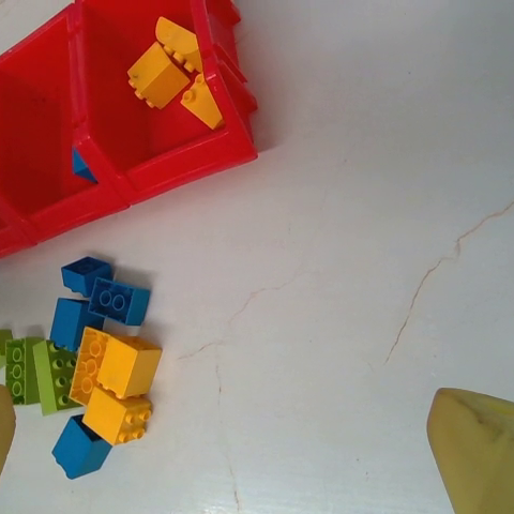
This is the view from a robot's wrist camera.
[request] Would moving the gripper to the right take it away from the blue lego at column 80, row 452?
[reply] yes
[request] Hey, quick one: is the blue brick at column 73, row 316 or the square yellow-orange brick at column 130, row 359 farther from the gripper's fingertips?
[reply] blue brick
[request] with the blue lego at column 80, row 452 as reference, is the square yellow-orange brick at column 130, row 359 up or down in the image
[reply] up
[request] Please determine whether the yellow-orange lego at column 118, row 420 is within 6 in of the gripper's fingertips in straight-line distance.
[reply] no
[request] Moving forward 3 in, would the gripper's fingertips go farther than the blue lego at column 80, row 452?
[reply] no
